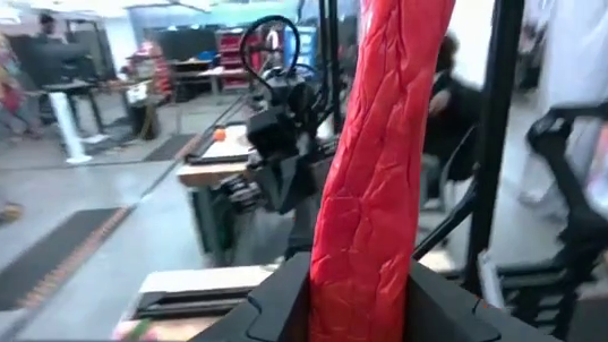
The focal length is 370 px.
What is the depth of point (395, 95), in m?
0.087
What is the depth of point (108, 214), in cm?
344.4
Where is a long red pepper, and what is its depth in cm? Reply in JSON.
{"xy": [371, 194], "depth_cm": 8.8}
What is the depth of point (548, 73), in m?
3.042
